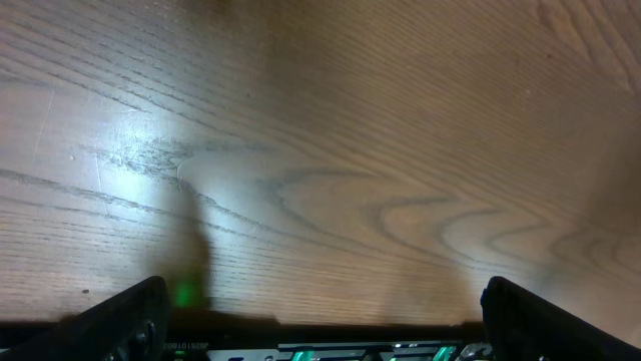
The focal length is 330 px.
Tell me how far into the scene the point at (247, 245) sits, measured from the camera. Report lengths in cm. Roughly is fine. 30 cm.
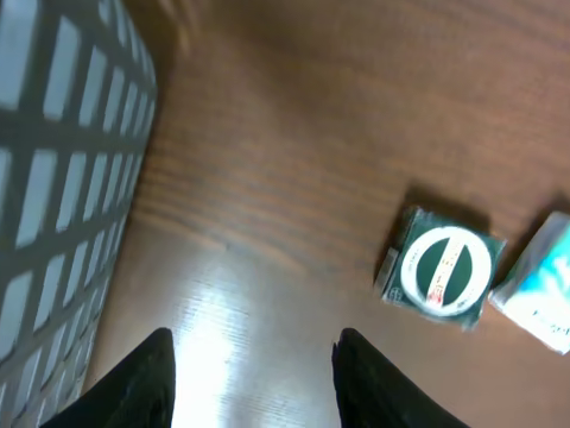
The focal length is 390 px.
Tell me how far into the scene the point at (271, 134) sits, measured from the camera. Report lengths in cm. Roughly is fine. 27 cm.
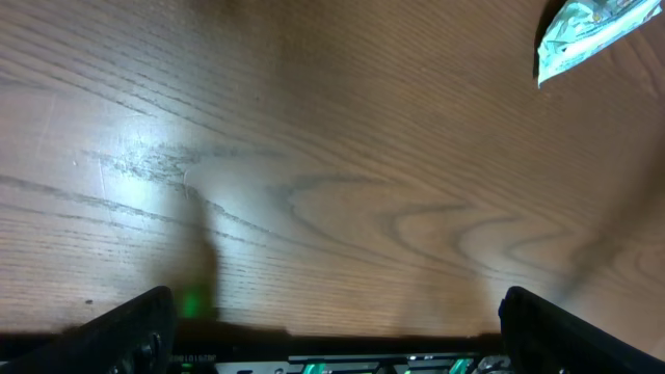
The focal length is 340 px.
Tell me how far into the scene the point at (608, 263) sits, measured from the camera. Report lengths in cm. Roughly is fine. 54 cm.
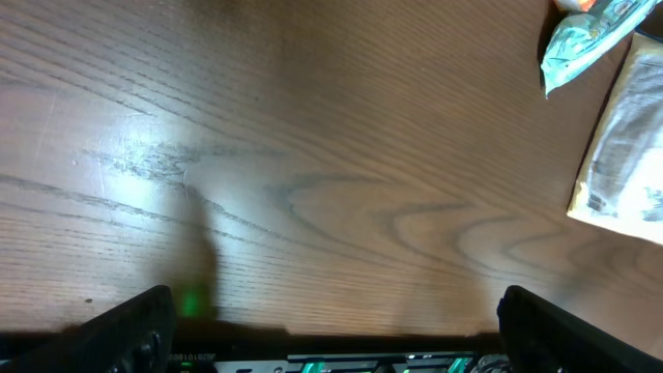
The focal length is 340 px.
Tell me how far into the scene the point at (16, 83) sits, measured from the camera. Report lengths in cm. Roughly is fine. 19 cm.
